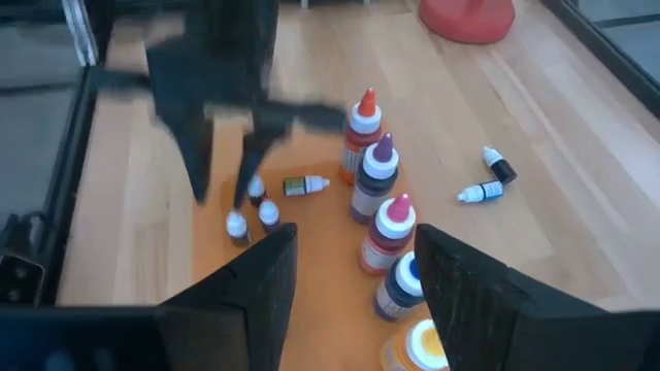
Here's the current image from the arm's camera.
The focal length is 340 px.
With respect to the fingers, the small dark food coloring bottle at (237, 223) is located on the left.
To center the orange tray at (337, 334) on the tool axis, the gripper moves 0.4 centimeters left and 16.5 centimeters down.
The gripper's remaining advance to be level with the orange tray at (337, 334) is 12.8 centimeters.
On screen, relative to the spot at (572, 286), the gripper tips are higher.
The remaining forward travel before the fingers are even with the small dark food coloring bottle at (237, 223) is 17.0 centimeters.
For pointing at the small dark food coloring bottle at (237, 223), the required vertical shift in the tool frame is down.
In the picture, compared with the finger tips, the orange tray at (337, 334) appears lower.
